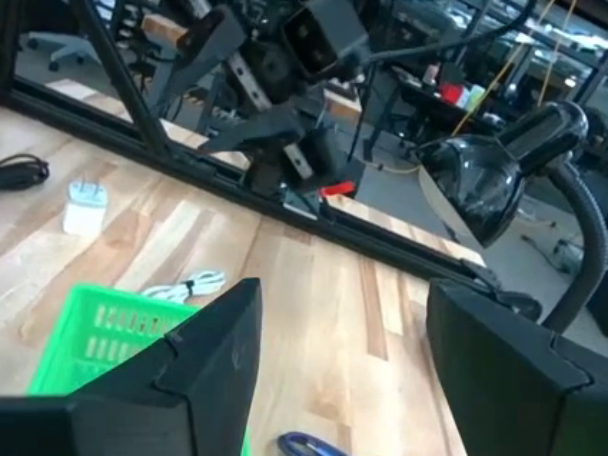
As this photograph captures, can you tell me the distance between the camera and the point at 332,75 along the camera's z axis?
1.069 ft

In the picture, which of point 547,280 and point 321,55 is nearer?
point 321,55

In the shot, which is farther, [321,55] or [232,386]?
[321,55]

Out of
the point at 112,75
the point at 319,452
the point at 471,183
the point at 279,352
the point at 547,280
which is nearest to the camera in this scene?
the point at 319,452

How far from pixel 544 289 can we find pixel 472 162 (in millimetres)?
3140

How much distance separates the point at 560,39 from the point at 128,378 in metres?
4.539

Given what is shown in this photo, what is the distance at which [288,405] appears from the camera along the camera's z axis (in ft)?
1.188

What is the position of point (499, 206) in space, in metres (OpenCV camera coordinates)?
(0.195, -0.021, 0.457)

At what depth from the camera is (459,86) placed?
3.653m

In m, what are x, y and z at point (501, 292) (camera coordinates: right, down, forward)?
(0.279, 0.091, 0.652)

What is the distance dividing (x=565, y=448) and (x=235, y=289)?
0.064m

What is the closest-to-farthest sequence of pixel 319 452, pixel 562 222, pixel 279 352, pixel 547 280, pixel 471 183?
pixel 319 452, pixel 279 352, pixel 471 183, pixel 547 280, pixel 562 222

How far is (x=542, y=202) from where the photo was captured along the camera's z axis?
4.610 metres

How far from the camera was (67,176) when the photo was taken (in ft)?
1.662

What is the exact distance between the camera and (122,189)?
20.94 inches

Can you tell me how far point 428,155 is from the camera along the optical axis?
1.559ft

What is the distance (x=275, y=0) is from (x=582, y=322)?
3317mm

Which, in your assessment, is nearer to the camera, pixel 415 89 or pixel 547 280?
pixel 547 280

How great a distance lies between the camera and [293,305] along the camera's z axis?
0.476 meters

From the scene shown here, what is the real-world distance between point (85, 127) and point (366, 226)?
1.305 feet

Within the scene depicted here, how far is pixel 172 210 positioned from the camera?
0.537 meters

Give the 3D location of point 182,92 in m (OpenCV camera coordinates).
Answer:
(-0.079, -0.088, 0.300)

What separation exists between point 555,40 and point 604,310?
2212 mm
